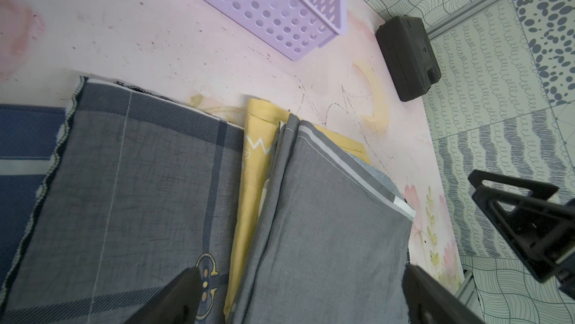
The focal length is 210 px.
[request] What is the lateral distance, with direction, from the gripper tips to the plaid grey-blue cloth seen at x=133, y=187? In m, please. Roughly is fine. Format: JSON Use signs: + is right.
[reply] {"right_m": -0.12}
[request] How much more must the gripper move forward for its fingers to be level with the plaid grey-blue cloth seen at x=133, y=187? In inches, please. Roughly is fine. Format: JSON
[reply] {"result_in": 2}
